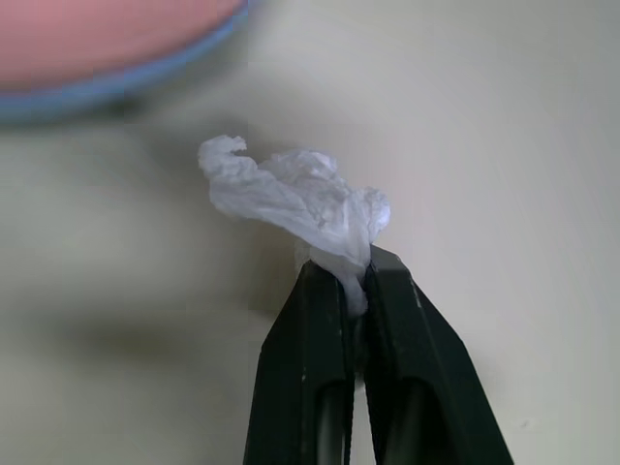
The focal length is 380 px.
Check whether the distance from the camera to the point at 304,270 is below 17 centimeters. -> Yep.
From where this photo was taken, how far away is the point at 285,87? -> ~12.4 centimeters.
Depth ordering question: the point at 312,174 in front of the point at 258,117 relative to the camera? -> Yep.
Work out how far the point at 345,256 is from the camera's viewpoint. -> ~7.3 centimeters.
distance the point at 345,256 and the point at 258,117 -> ~6.0 centimeters.
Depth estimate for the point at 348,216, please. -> ~7.7 centimeters.
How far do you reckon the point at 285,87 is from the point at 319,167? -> ~4.8 centimeters.
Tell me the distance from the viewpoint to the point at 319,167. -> ~9.0 centimeters.
